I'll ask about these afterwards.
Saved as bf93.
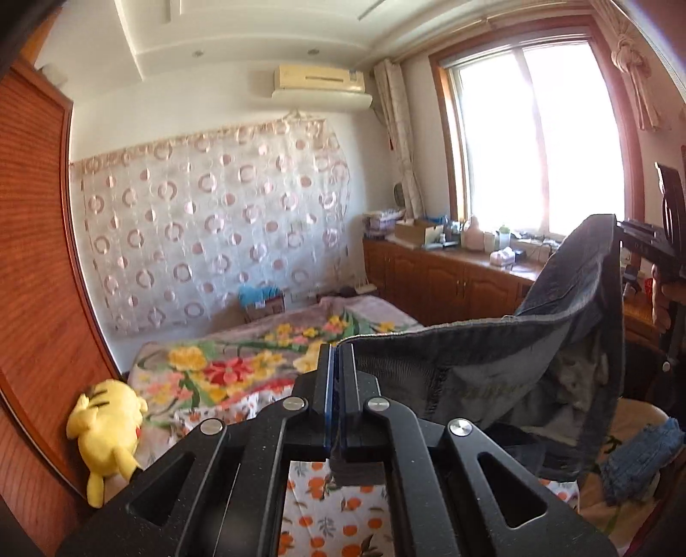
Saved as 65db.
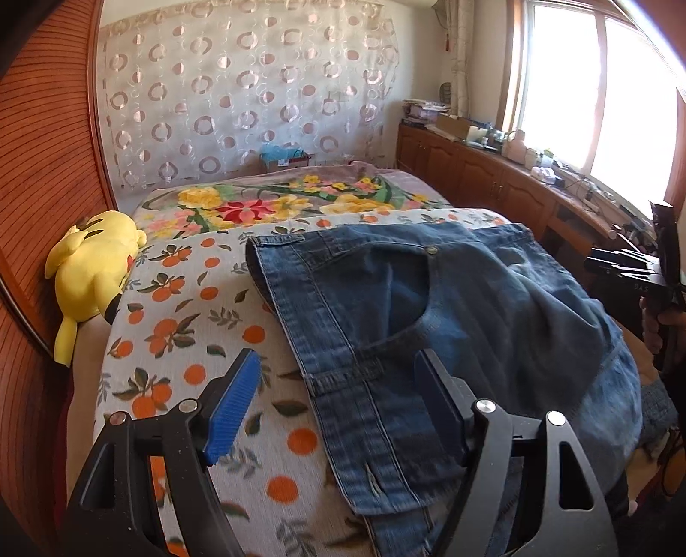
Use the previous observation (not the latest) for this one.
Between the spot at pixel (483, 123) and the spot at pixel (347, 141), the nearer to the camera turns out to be the spot at pixel (483, 123).
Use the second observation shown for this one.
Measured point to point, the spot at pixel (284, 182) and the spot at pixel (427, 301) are 1.07 m apart.
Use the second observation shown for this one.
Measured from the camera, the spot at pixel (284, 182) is 1.11 m away.
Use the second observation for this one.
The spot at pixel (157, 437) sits 0.06 m from the camera.
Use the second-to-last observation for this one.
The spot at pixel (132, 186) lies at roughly 1.34 m from the camera.
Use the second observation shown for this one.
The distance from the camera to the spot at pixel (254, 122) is 1.50 m.
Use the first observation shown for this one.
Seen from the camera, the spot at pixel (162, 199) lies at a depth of 1.48 m.
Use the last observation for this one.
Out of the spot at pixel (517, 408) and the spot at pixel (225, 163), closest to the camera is the spot at pixel (517, 408).
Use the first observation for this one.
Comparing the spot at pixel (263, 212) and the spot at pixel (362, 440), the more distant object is the spot at pixel (263, 212).
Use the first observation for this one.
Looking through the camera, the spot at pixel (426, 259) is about 1.69 m away.
